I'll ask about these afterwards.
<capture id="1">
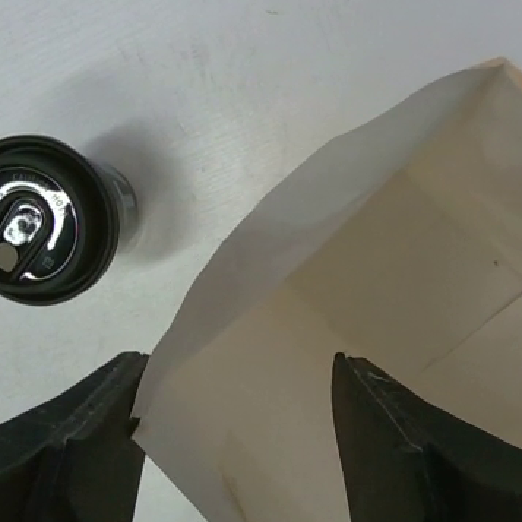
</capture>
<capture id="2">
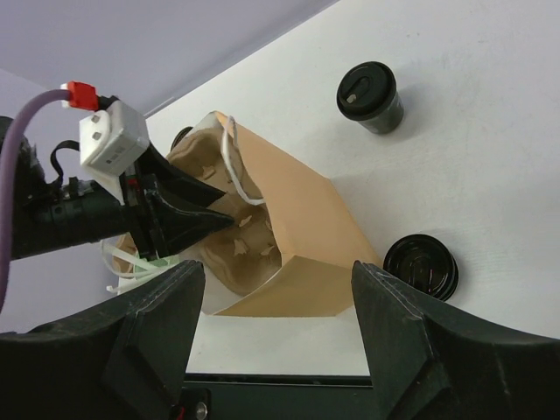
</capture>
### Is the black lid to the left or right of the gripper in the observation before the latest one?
Left.

